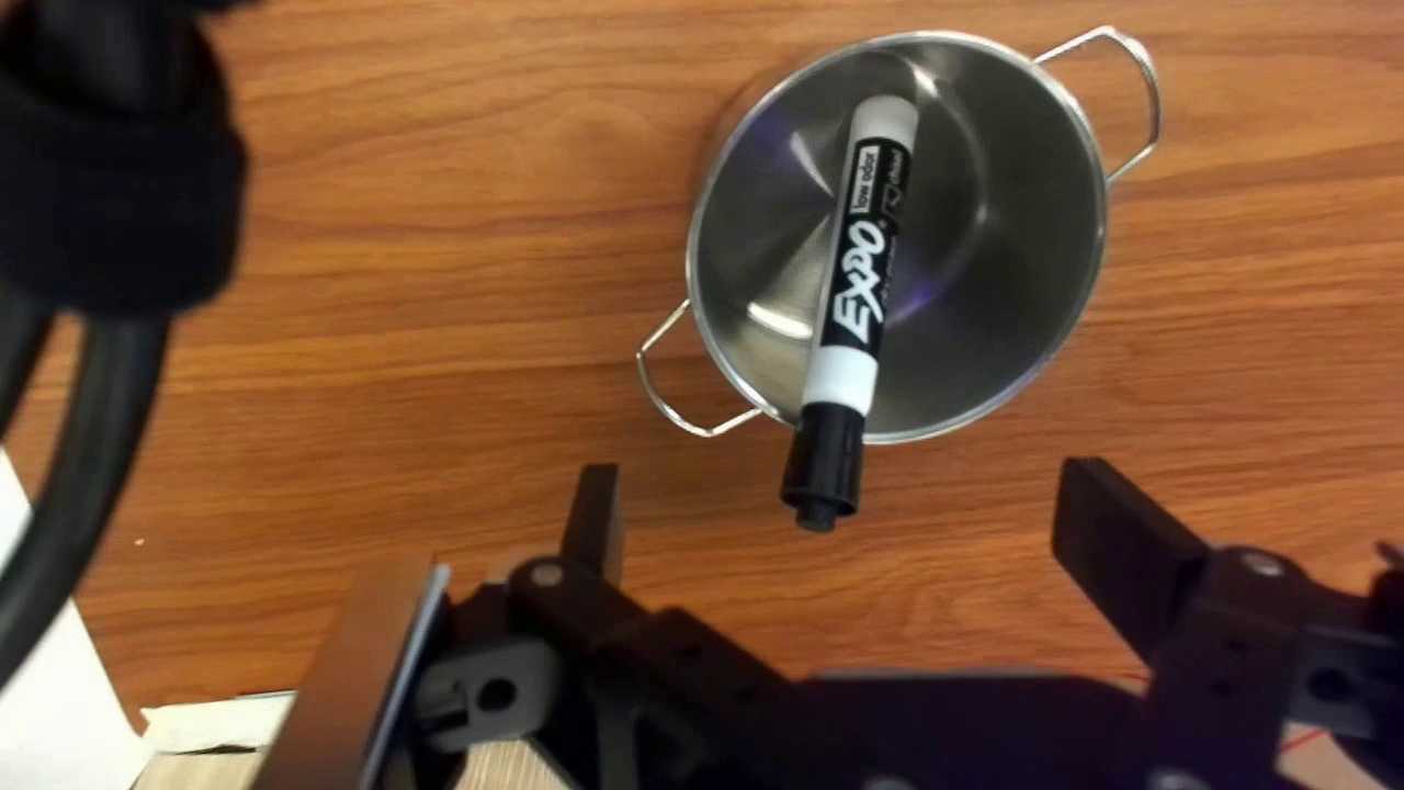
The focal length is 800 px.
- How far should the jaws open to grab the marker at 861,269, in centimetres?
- about 1.6 cm
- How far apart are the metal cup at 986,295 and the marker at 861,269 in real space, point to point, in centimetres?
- about 4.4 cm
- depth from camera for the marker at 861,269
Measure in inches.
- about 8.2 in
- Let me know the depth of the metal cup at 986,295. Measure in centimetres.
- about 22.8 cm
